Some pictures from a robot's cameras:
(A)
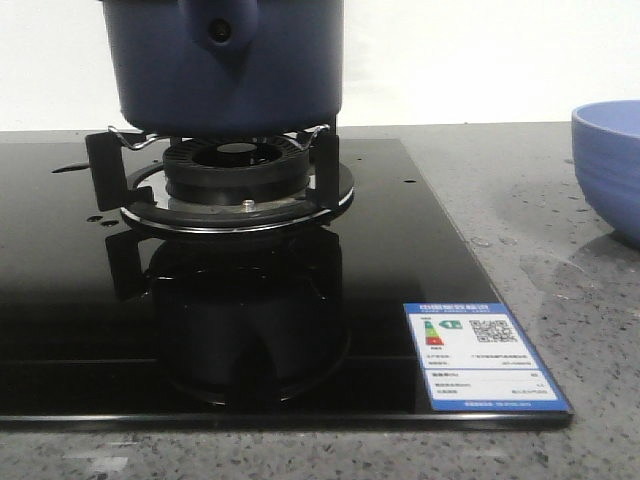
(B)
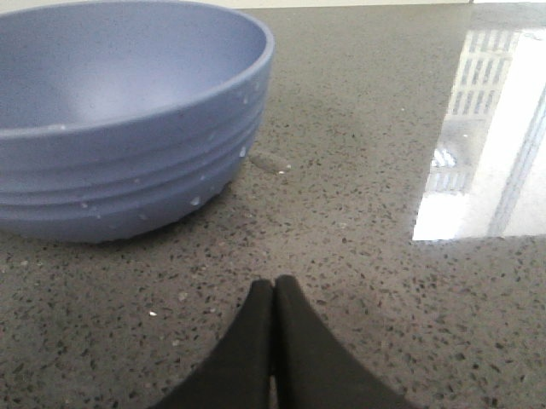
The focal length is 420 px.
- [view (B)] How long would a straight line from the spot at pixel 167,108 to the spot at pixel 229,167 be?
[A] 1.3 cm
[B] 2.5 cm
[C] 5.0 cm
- [C] 5.0 cm
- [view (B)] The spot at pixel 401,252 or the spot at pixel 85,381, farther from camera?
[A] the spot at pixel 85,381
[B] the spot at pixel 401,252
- [B] the spot at pixel 401,252
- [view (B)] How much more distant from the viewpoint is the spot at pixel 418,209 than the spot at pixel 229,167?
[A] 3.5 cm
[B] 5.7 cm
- [A] 3.5 cm
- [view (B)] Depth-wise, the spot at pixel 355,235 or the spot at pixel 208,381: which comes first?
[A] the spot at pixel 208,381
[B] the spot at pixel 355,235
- [A] the spot at pixel 208,381
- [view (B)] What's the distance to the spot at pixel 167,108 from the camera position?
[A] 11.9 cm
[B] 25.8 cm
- [A] 11.9 cm
